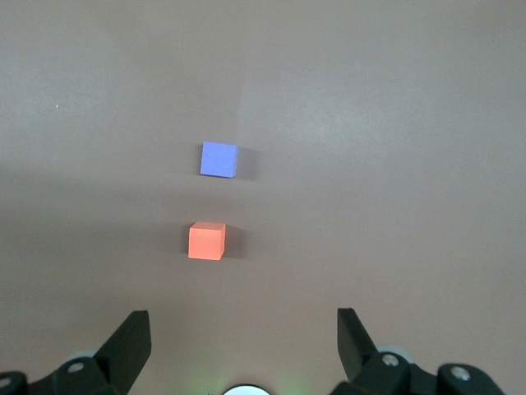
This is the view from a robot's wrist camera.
> Verify: width of the small sky-blue matte cube > 3.7 cm? (yes/no)
Yes
> Depth of the small sky-blue matte cube from the viewer? [centimeters]
The small sky-blue matte cube sits about 59.2 cm away.
